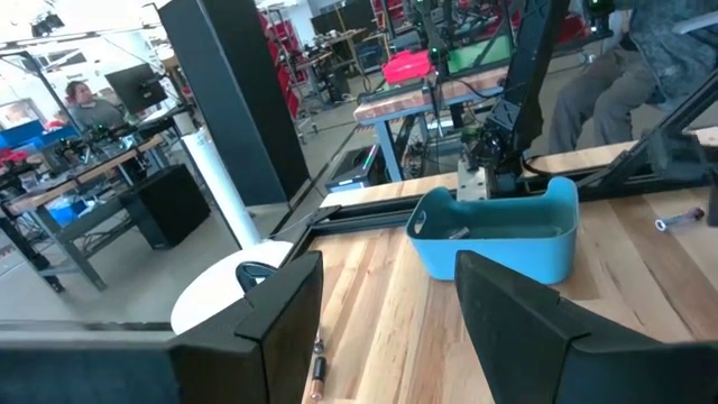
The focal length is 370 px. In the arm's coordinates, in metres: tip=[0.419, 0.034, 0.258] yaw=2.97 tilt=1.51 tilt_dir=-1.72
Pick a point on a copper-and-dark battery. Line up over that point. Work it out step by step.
Copper-and-dark battery: at (320, 363)
Where the gripper would land: below the image
Error right in the image ~ -0.144 m
Error up in the image ~ 0.223 m
Image right, in the arm's axes = (cos(yaw), sin(yaw)) = (cos(2.97), sin(2.97)) = (-0.985, 0.171)
Image up, in the arm's axes = (-sin(yaw), cos(yaw)) = (-0.171, -0.985)
Move = error right * image right + error up * image up = -0.144 * (-0.985, 0.171) + 0.223 * (-0.171, -0.985) = (0.104, -0.244) m
Target = tip + move = (0.419, 0.034) + (0.104, -0.244) = (0.523, -0.210) m
Distance to move = sqrt(0.104**2 + (-0.244)**2) = 0.265 m
Lined up before the move (within 0.02 m)? 0.265 >= 0.02, so no
